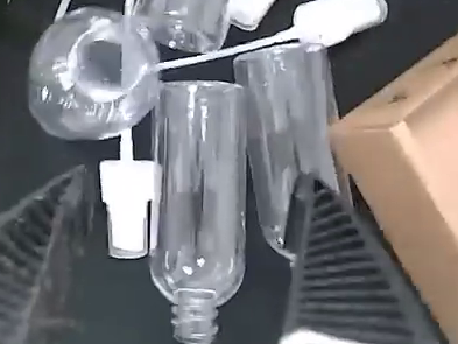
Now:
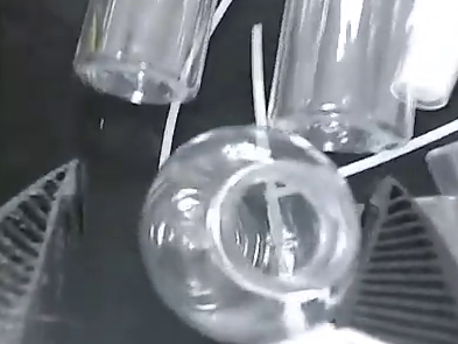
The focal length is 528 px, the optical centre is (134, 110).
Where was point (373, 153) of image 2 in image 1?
[200, 53]
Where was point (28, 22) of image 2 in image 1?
out of view
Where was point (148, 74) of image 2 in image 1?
out of view
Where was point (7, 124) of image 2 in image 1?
out of view
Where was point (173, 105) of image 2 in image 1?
out of view
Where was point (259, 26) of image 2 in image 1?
out of view
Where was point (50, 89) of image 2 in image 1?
out of view
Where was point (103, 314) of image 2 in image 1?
out of view
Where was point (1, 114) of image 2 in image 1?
out of view
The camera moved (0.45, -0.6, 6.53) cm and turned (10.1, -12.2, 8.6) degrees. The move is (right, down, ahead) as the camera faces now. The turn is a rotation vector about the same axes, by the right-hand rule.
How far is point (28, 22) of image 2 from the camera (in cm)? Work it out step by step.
Match in image 1: out of view, so can't triangulate
Depth ≈ 19.9 cm
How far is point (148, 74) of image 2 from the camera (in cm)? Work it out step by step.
Match in image 1: out of view, so can't triangulate
Depth ≈ 16.4 cm
